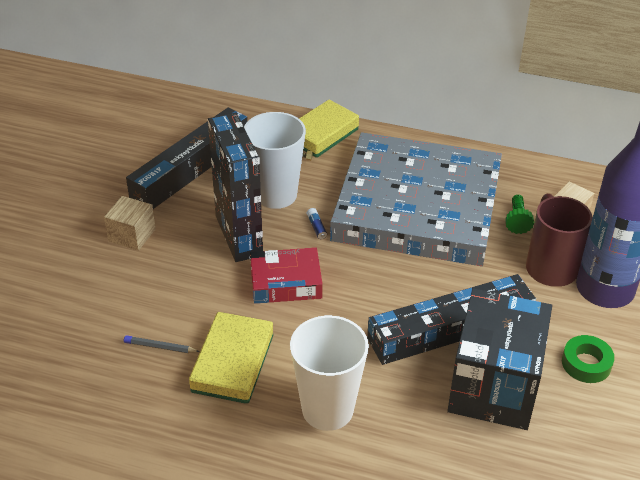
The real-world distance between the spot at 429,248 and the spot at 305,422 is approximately 1 foot.
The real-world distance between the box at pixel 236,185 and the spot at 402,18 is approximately 7 feet.
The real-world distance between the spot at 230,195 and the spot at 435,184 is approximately 1 foot.
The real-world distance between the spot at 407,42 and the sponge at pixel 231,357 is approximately 7 feet.
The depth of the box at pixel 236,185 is 4 feet.
